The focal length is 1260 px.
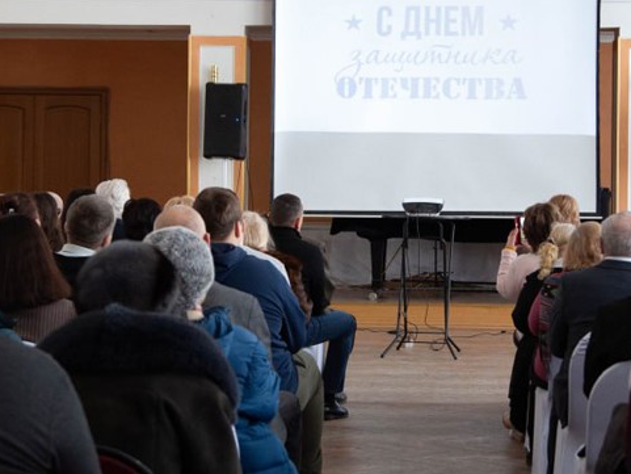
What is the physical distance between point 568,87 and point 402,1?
1506mm

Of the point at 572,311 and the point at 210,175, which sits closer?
the point at 572,311

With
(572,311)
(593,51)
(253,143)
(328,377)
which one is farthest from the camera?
(253,143)

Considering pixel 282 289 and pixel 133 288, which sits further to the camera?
pixel 282 289

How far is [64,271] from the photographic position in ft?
15.0

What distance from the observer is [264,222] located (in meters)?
5.41

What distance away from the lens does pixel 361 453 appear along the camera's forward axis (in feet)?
19.2

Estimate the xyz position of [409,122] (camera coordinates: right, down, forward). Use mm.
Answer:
(756, -915, 10075)

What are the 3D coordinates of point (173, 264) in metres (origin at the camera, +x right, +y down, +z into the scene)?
(-0.33, 0.06, 3.02)

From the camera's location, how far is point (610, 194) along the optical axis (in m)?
10.4

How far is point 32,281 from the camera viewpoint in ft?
11.4

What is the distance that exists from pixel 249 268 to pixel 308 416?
722 mm

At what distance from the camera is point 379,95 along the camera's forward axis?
10.1 metres

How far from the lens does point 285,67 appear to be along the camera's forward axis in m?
10.2

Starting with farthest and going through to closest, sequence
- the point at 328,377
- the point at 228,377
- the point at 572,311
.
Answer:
1. the point at 328,377
2. the point at 572,311
3. the point at 228,377

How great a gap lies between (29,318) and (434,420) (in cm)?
341

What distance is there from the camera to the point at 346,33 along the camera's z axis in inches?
399

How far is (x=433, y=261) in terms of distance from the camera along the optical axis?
37.5 ft

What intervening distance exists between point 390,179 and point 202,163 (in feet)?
5.29

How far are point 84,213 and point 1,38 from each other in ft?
29.9

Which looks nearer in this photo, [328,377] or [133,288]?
[133,288]

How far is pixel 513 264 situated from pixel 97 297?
3.50 meters

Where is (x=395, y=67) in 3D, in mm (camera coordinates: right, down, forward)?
(639, -1358, 10065)
